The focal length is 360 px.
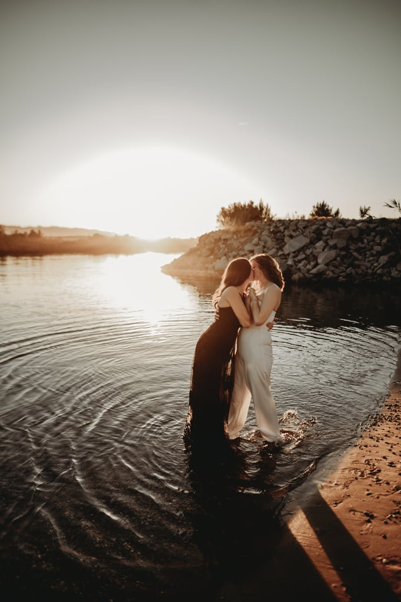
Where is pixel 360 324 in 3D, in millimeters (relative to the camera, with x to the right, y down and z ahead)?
(6337, 944, 14156)

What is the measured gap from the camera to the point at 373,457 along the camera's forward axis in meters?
5.09

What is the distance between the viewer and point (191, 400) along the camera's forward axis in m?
5.42

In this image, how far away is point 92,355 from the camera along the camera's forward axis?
10.2 metres

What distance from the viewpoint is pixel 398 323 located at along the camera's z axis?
47.0 feet

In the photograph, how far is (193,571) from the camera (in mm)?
3361

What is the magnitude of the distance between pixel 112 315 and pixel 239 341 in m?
11.1

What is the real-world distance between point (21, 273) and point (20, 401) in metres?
29.6

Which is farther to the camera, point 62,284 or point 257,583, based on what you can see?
point 62,284

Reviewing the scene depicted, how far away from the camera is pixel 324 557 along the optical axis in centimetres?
341

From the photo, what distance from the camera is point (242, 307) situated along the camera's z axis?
5094 mm

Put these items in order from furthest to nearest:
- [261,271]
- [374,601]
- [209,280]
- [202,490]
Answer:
1. [209,280]
2. [261,271]
3. [202,490]
4. [374,601]

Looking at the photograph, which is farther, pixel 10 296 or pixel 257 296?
pixel 10 296

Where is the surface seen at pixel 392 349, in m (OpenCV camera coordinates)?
(5.84, 1.48, 10.89)

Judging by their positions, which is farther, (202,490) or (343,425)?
(343,425)

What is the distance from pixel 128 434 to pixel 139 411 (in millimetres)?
857

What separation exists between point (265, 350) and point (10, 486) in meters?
3.91

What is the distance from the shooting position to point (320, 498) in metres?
4.29

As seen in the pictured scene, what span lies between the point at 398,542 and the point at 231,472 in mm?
2074

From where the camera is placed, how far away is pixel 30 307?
55.1 feet

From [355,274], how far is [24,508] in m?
28.6

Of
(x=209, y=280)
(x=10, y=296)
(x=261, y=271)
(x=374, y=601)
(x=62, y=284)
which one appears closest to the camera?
(x=374, y=601)

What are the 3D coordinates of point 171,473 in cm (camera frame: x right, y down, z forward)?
(-40, 235, 486)
